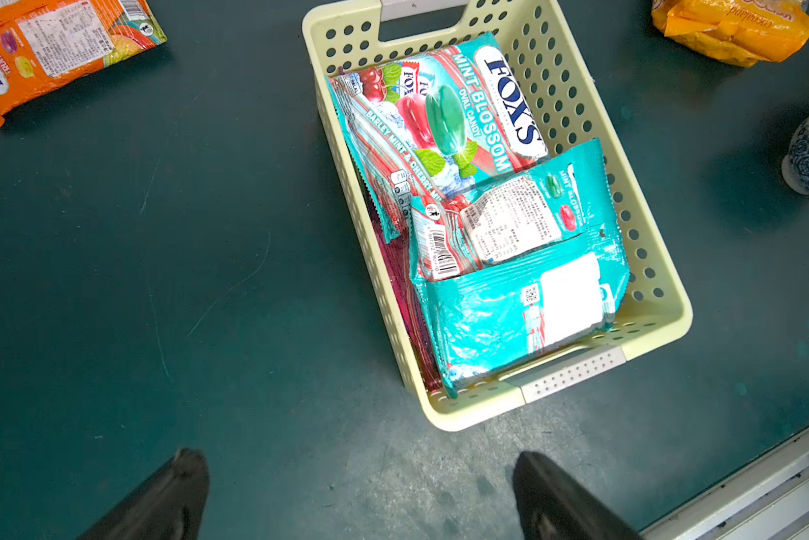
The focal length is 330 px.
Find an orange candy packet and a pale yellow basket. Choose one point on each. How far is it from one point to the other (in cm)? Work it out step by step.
Orange candy packet: at (42, 47), depth: about 27.7 cm
Pale yellow basket: at (573, 99), depth: about 27.1 cm
Difference in the image plane: about 44.4 cm
Depth difference = 27.7 - 27.1 = 0.6 cm
Distance = sqrt(difference in the image plane^2 + depth difference^2) = sqrt(44.4^2 + 0.6^2) = 44.4 cm
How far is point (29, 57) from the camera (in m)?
0.28
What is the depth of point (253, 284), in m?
0.28
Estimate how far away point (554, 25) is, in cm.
27.0
